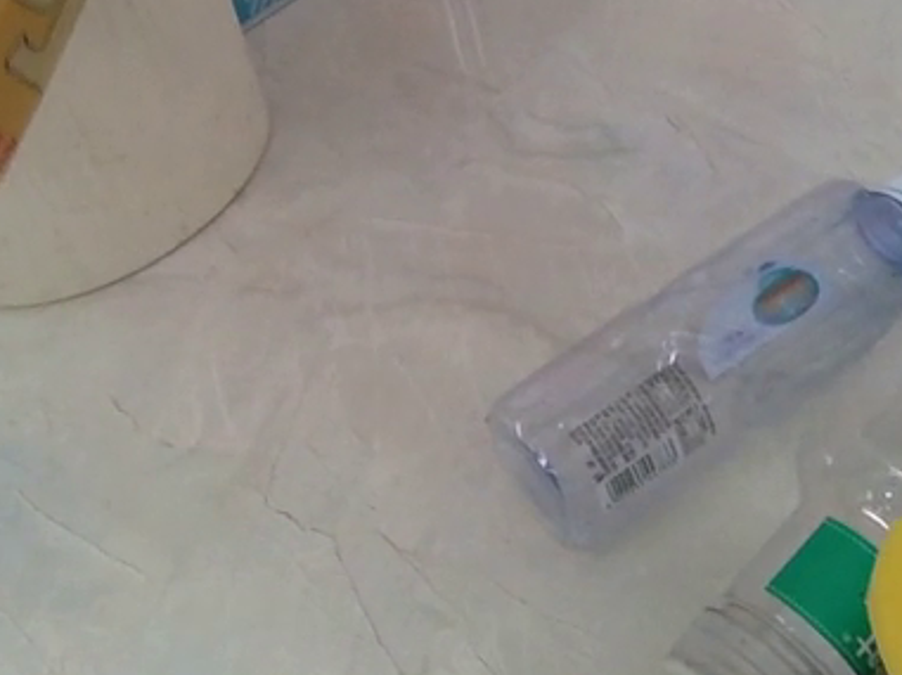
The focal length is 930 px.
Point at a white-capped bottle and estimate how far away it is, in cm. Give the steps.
Pixel: (742, 337)
Edge pixels: (689, 273), (787, 409)
Size in the image = sqrt((787 - 689)**2 + (409 - 273)**2) = 168 px
Actual size ~ 5.5 cm
Distance from the camera = focal length * actual size / size in the image = 930 * 5.5 / 168 = 30.4 cm
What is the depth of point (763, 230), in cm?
32.9
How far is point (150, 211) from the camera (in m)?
0.47
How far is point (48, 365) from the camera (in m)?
0.45
